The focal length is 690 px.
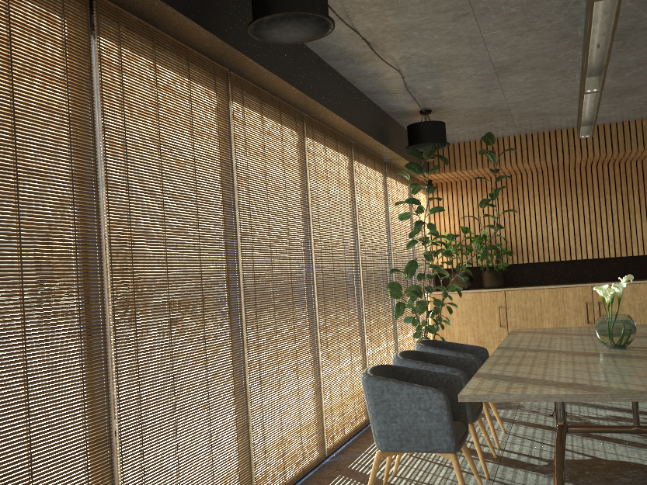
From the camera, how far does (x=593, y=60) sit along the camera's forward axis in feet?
14.8

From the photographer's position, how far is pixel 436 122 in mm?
7971

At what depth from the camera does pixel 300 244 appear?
19.1 feet

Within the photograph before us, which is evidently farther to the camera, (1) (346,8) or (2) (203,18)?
(1) (346,8)

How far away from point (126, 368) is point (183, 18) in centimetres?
191

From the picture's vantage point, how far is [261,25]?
3948mm

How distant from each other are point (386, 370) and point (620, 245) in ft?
22.8

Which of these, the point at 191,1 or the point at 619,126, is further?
the point at 619,126

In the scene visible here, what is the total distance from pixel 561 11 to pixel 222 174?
113 inches

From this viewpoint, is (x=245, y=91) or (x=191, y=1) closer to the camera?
(x=191, y=1)

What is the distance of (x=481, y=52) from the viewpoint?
6.11 meters

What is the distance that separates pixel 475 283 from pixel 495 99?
4.32 m

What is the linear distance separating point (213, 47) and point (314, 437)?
3.25 m

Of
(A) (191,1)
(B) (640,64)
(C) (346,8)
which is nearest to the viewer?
(A) (191,1)

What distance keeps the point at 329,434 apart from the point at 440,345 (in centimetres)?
147

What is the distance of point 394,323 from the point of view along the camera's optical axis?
881cm

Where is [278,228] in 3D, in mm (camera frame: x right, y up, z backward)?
(-353, 109, -5382)

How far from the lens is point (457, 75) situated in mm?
6783

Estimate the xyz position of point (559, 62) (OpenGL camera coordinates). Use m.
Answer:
(2.24, 1.71, -6.58)

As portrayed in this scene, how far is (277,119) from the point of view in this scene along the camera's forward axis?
18.2 feet

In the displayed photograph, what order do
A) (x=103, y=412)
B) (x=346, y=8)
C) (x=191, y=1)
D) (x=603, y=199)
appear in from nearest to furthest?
(x=103, y=412) < (x=191, y=1) < (x=346, y=8) < (x=603, y=199)

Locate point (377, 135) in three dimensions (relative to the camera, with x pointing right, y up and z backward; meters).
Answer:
(0.59, 1.18, -7.61)

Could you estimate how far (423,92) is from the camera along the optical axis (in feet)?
24.1
